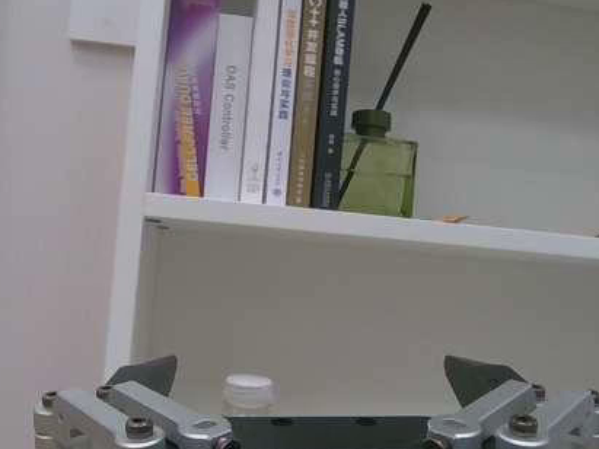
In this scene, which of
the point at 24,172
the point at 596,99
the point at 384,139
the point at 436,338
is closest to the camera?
the point at 384,139

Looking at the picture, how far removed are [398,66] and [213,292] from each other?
1.067 ft

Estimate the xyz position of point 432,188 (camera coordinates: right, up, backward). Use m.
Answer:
(0.165, 0.044, -0.727)

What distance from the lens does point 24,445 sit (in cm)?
63.6

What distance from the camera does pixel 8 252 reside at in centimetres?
64.4

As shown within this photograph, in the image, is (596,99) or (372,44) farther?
(596,99)

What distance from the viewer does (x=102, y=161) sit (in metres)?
0.667

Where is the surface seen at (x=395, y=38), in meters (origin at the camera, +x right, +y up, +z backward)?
(0.119, 0.232, -0.725)

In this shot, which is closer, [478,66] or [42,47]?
[42,47]

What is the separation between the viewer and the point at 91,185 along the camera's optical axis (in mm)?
663

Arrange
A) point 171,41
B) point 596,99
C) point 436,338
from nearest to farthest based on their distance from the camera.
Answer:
point 171,41, point 436,338, point 596,99

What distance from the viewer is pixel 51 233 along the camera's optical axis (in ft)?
2.143

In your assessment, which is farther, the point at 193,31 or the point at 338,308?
the point at 338,308

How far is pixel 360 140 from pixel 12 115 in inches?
15.77

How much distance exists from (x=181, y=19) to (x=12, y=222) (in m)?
0.322

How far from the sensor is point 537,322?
2.436 feet

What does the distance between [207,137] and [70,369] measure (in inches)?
13.34

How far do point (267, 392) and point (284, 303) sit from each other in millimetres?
230

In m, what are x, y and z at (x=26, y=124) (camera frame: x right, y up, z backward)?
(-0.315, 0.115, -0.655)

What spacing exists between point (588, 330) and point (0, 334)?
72.5 cm

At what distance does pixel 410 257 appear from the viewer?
71.4 cm

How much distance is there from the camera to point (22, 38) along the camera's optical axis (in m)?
0.659

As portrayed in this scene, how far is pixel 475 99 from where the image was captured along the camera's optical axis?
2.435 feet
